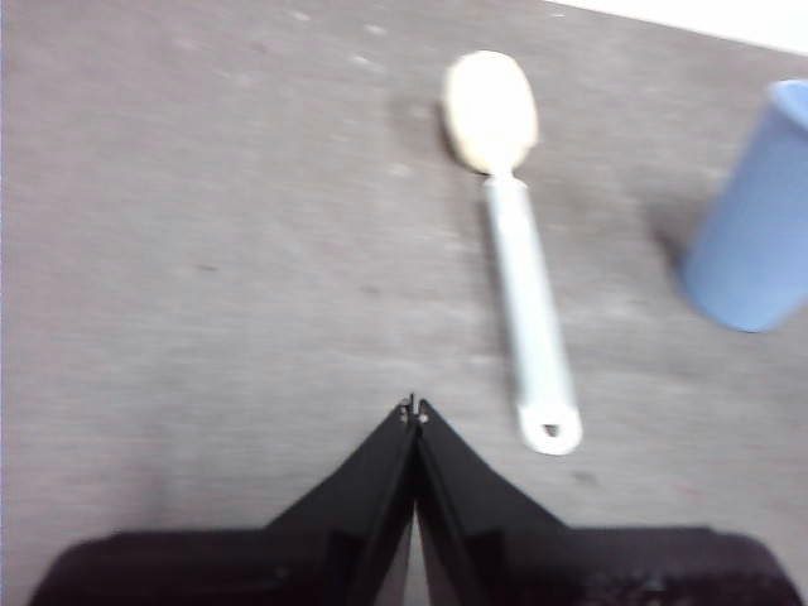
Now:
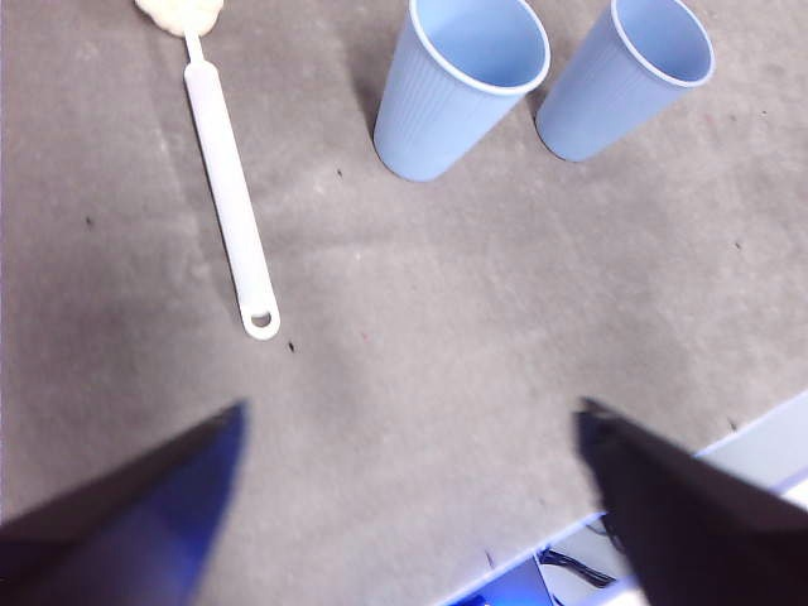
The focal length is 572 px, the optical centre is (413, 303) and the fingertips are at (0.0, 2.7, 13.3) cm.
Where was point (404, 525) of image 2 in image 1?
out of view
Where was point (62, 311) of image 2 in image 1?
[322, 362]
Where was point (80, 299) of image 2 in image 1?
[343, 356]
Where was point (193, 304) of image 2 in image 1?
[466, 393]
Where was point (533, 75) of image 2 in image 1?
out of view
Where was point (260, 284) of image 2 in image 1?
[553, 391]
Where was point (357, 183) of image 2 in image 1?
[665, 316]
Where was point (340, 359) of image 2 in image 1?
[656, 513]
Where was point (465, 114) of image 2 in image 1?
out of view
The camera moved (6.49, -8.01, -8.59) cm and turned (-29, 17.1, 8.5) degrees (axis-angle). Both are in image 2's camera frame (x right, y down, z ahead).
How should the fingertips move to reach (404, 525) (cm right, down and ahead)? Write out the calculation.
Match in image 1: out of view, so can't triangulate
Estimated depth ≈ 30.6 cm
Right of the camera = (x − centre x) × depth / focal length = (404 − 413) × 30.6 / 572 = -0.5 cm
Down from the camera = (y − centre y) × depth / focal length = (525 − 303) × 30.6 / 572 = 11.9 cm
Offset = (right, down, depth) − fingertips = (-0.5, 11.9, 30.6) − (0.0, 2.7, 13.3) = (-0.5, 9.2, 17.3) cm
Between the fingers? no
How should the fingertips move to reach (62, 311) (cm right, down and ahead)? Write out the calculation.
Match in image 1: (322, 362)
Lens distortion: small
Without the rotation = (322, 362) rotated by (29, -17.1, -8.5) degrees = (101, 79)
Parallax in y = 79 − 311 = -232 px
Pixels from centre = 79 − 303 = -224 px
Depth = (focal length × move down − pixels from centre × move ahead) / parallax = (572 × (-8.01) − (-224) × (-8.59)) / (-232) = (-4581.72 − 1924.16) / (-232) = -6505.88 / (-232) = 28.0 cm
Right of the camera ≈ -17.0 cm
Down from the camera ≈ 0.4 cm
Offset = (right, down, depth) − fingertips = (-17.0, 0.4, 28.0) − (0.0, 2.7, 13.3) = (-17.0, -2.3, 14.7) cm
Between the fingers? no
